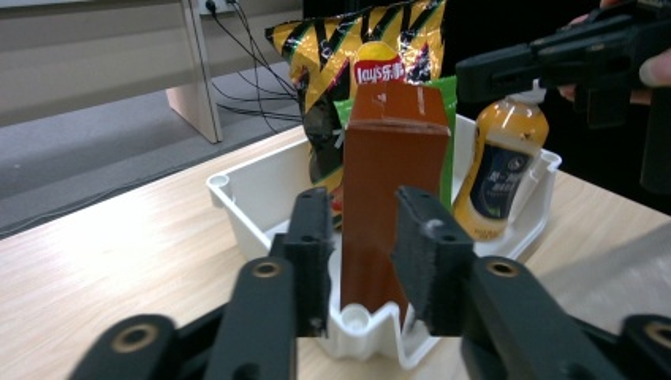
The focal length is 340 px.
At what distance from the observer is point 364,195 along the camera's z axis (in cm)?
18.1

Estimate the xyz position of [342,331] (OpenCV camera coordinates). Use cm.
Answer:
(0.4, 8.2, 19.9)

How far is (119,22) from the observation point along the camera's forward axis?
1.228 meters

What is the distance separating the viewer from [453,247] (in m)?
0.075

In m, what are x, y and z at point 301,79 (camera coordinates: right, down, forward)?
(-0.029, -0.094, 0.291)

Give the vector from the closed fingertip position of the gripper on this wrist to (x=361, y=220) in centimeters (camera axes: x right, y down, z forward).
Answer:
(0.5, 0.9, 7.8)

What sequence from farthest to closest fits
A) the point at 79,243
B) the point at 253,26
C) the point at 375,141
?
the point at 253,26, the point at 79,243, the point at 375,141

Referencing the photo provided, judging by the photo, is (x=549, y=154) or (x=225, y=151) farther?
(x=225, y=151)

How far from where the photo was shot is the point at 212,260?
33.2 centimetres

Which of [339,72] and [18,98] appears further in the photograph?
[18,98]

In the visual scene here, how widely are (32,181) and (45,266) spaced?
150.9 centimetres

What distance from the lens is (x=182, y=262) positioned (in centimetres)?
33.0

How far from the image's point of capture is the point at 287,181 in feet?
1.170

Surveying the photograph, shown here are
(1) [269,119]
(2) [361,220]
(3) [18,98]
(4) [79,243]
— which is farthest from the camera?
(1) [269,119]

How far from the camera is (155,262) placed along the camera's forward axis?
0.329m

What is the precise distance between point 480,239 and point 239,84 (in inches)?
84.62

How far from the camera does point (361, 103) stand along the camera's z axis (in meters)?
0.173

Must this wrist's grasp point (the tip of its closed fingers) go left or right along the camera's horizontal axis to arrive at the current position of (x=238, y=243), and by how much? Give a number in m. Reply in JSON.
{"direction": "left", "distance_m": 0.101}

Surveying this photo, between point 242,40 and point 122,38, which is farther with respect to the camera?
point 242,40

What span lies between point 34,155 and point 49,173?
0.660 feet

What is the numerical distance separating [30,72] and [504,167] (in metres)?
1.472

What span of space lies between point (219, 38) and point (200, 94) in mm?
271

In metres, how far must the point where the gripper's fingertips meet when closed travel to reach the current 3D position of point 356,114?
0.067

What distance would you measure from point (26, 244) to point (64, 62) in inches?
45.58

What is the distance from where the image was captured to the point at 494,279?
67mm

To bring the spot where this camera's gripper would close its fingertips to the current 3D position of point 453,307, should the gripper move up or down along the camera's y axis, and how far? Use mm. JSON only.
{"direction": "down", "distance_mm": 20}

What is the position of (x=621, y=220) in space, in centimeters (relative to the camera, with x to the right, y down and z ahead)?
(32.5, 3.5, 38.7)
